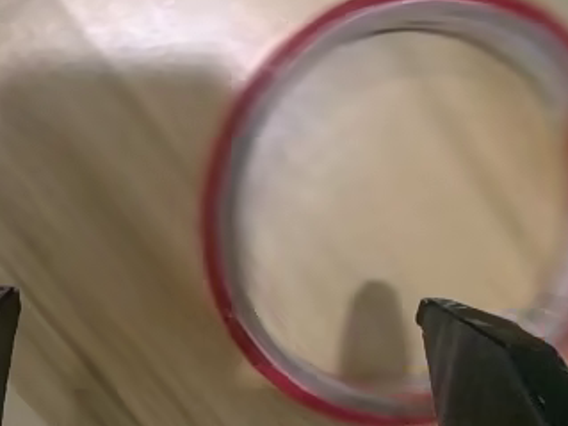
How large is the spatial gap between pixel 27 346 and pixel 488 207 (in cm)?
10.2

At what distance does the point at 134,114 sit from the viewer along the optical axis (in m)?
0.142

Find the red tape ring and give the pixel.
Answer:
(228,252)

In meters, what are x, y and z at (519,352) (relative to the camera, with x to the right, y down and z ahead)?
(0.032, 0.020, 0.104)

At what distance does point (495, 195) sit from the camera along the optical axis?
0.524 ft

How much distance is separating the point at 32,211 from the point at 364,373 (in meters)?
0.079

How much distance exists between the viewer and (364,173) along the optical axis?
153 millimetres

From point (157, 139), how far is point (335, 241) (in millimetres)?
43

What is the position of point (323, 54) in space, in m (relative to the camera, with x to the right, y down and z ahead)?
(0.007, -0.032, 0.149)

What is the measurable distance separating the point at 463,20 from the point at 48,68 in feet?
0.276

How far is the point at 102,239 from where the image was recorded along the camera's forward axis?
14.2 cm

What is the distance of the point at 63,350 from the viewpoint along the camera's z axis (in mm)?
142

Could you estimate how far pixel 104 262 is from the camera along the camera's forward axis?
0.468 ft

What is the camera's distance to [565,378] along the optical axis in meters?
0.099

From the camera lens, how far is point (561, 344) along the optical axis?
16.7 cm
